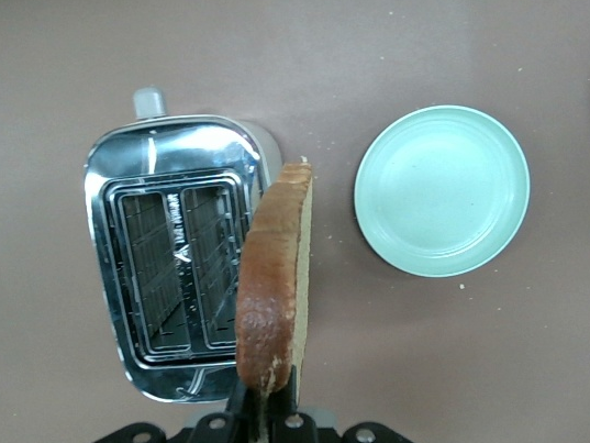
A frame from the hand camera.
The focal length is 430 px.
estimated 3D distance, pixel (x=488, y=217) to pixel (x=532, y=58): 0.185 m
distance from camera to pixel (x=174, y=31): 0.489 m
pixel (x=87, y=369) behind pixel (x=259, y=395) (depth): 0.441 m
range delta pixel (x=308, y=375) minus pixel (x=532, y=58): 0.086 m
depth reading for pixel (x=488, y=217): 0.510 m
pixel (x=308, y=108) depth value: 0.501 m
